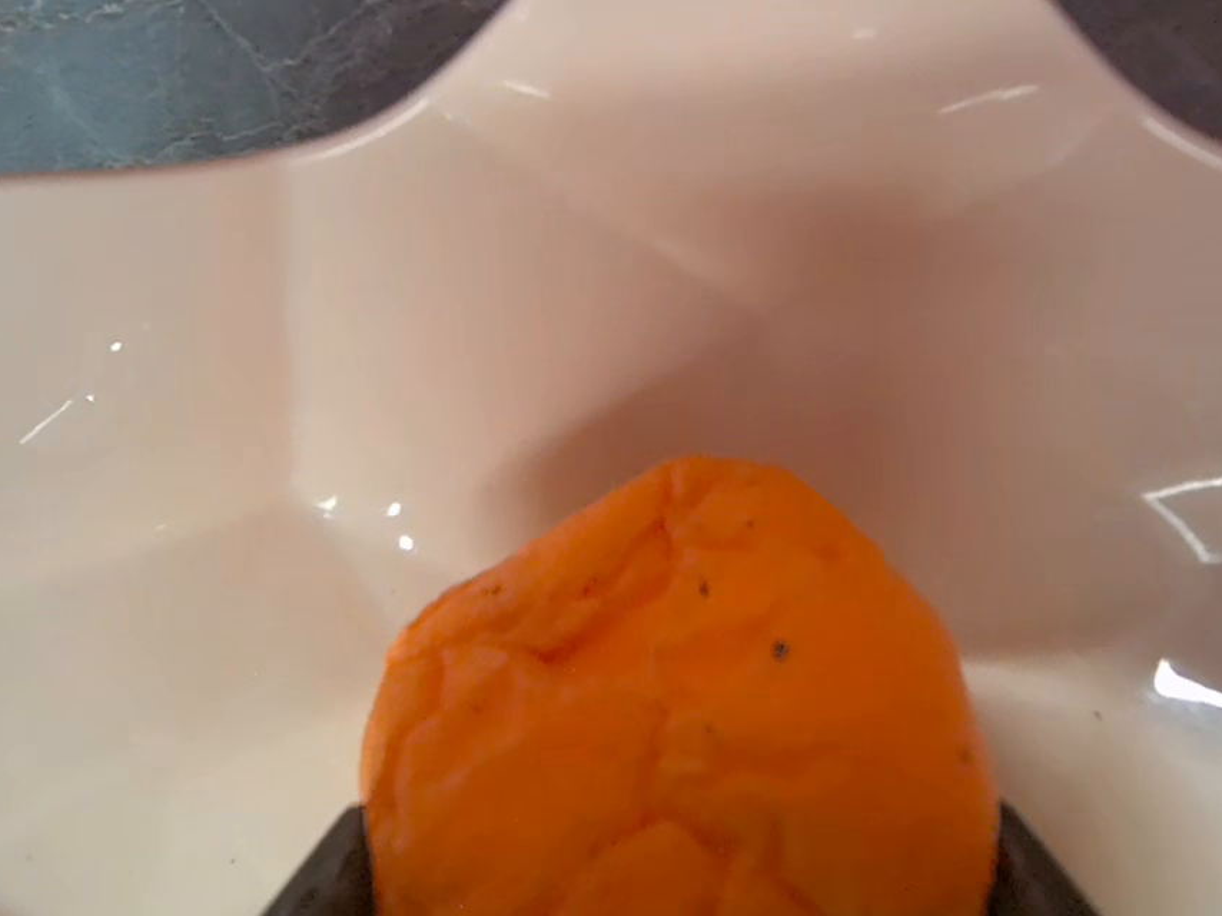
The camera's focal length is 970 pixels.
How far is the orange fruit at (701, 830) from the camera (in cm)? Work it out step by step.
Real span ≈ 5.4 cm
Edges: (369, 830), (995, 830)
Span in the image = 995 - 369 = 626 px
Distance = focal length × real span / span in the image = 970 × 5.4 / 626 = 8.4 cm
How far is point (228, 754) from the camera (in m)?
0.134
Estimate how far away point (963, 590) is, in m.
0.131
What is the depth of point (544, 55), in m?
0.095
